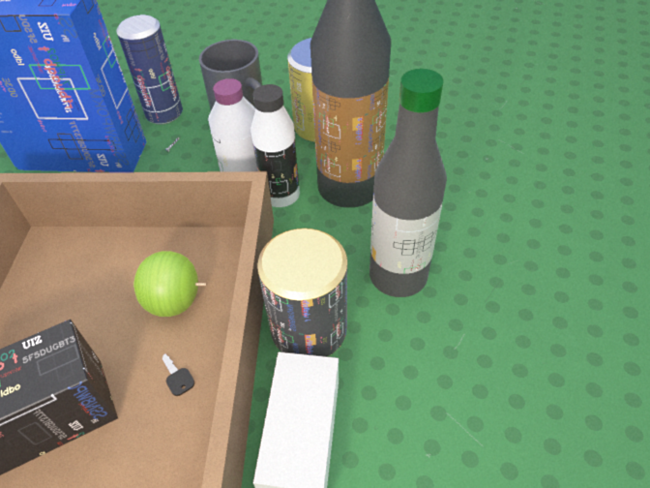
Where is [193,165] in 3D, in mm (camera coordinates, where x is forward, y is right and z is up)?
(696, -167, 100)

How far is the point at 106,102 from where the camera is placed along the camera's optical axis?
2.004ft

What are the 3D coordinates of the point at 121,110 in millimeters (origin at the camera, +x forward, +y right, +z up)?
(648, -243, 159)

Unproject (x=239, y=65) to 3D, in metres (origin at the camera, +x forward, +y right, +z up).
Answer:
(0.713, -0.112, 0.232)

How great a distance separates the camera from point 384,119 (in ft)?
1.877

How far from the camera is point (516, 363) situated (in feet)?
1.672

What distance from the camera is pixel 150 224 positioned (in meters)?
0.622

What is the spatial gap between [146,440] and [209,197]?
25.0cm

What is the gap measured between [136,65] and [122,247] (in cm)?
23.7

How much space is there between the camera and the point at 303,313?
0.447m

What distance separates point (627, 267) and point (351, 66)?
344mm

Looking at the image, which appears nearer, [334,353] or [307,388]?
[307,388]

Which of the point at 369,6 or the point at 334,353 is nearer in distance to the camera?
the point at 369,6

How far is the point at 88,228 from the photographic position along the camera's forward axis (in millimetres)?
627

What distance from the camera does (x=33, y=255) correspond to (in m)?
0.604

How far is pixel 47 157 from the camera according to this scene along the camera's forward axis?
2.225ft

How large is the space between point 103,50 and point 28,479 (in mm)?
436

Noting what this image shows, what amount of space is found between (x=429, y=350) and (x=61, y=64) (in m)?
0.478

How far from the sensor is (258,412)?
19.07 inches

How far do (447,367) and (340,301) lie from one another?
12.4 cm
